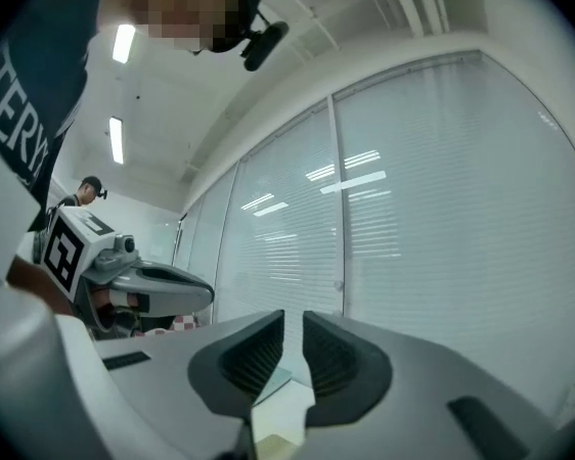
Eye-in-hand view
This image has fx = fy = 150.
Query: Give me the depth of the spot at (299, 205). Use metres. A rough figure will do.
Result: 0.80
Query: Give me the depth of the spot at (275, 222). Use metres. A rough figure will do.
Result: 0.89
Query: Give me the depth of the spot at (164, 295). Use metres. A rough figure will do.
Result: 0.12
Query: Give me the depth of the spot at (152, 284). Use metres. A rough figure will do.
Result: 0.12
